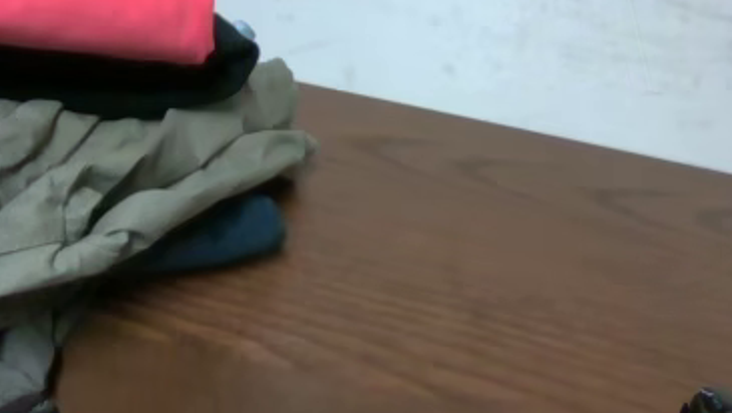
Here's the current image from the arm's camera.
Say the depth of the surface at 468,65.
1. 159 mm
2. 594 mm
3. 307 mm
2. 594 mm
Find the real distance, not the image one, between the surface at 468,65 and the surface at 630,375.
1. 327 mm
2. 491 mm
1. 327 mm
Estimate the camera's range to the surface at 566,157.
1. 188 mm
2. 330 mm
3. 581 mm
3. 581 mm
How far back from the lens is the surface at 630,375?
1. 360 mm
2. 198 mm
1. 360 mm
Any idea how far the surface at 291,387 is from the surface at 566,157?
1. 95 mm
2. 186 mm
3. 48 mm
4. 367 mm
4. 367 mm
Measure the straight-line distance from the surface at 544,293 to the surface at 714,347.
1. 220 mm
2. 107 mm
2. 107 mm
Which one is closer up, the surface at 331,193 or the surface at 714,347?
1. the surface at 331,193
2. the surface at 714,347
2. the surface at 714,347
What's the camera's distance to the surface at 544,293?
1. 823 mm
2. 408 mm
2. 408 mm
